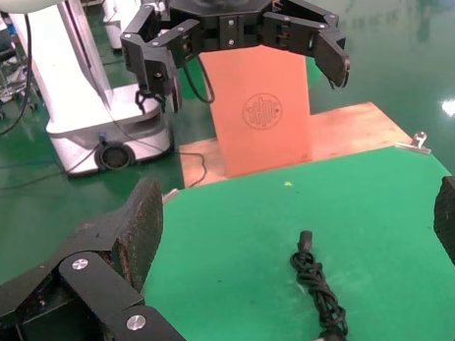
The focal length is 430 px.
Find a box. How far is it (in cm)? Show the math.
Location: (257, 74)
Edge pixels: (212, 116), (307, 97)
Apparent size = sqrt((307 - 212)**2 + (116 - 97)**2) = 97 px
Actual size ~ 38.6 cm
Depth = focal length * actual size / apparent size = 430 * 38.6 / 97 = 171.1 cm
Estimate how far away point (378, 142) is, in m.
1.924
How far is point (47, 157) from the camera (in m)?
2.549
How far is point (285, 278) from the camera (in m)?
0.669
